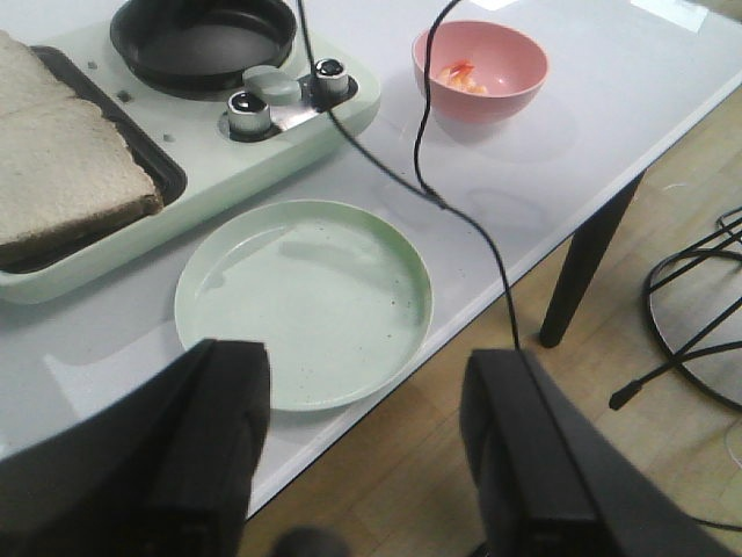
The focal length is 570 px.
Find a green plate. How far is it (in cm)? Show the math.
Location: (318, 281)
Edges: (212, 234), (404, 366)
Apparent size = √((404 - 212)² + (366 - 234)²) = 233 px
Real size ≈ 18.1 cm
Depth = focal length × real size / apparent size = 570 × 18.1 / 233 = 44.3 cm
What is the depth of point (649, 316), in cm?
135.9
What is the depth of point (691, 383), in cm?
128.9
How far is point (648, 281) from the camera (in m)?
1.41
